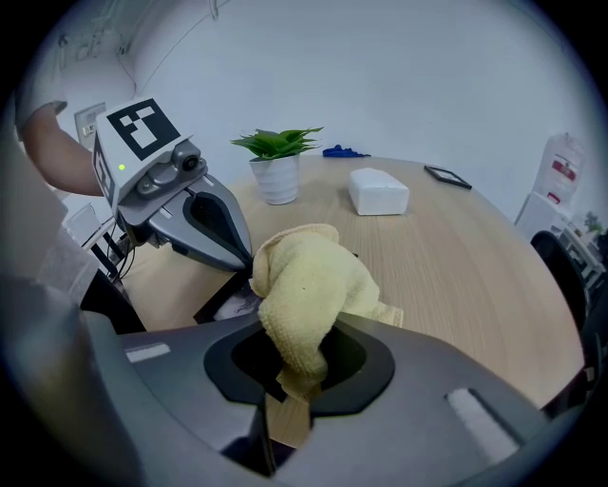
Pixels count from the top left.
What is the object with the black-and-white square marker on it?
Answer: It is a grey and white robotic or hand-held gripper.
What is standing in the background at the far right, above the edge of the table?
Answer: It is a large water bottle on a white water dispenser.
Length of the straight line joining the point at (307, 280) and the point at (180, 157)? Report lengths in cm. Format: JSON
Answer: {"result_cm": 14.9}
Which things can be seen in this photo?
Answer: In view are a wooden table, a yellow cloth, grippers, a potted plant, a white box-like object, a dark flat rectangular object, a water dispenser, a dark chair and part of a person's arm.
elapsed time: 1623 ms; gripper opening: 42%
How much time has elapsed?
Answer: 1623 ms
